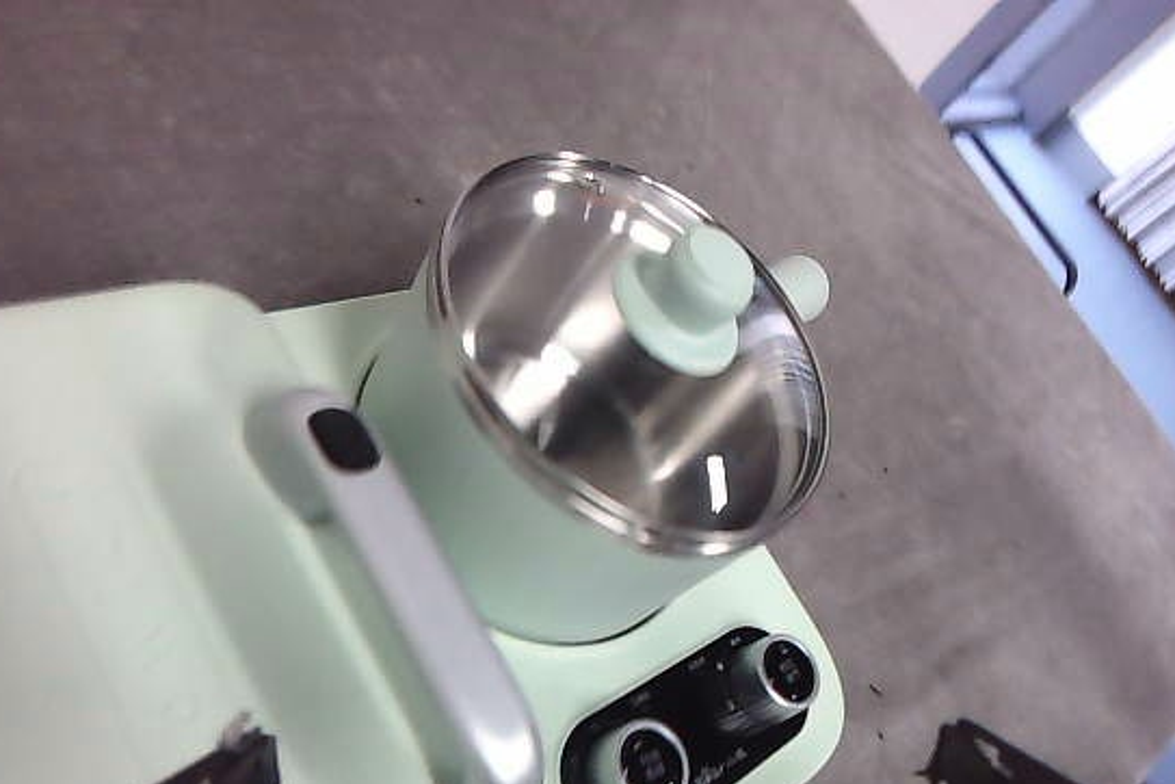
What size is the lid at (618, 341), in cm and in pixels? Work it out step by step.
Actual span ≈ 15.3 cm
Edge pixels: (470, 193), (791, 514)
Span in pixels = sqrt((791 - 470)^2 + (514 - 193)^2) = 454 px
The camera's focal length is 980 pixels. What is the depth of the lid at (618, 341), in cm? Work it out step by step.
Depth = focal length * actual span / span in pixels = 980 * 15.3 / 454 = 33.0 cm
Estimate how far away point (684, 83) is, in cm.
72.0
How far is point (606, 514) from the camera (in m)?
0.296
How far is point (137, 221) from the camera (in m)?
0.429
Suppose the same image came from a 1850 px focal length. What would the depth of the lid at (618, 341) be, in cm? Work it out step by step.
Depth = focal length * actual span / span in pixels = 1850 * 15.3 / 454 = 62.3 cm
